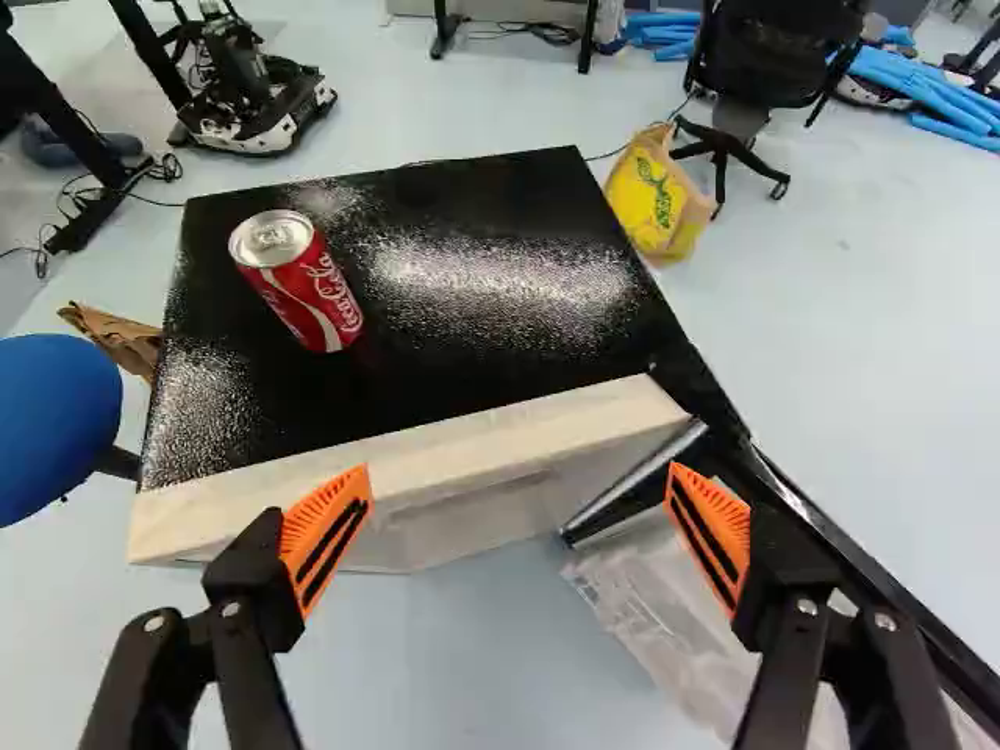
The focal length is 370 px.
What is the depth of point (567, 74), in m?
2.159
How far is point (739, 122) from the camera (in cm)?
158.3
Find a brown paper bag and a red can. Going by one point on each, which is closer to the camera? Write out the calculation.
Brown paper bag: pixel (130, 342), depth ≈ 91.1 cm
Red can: pixel (275, 249), depth ≈ 25.1 cm
Depths: 25.1 < 91.1
Closer: red can
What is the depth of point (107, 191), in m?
1.491
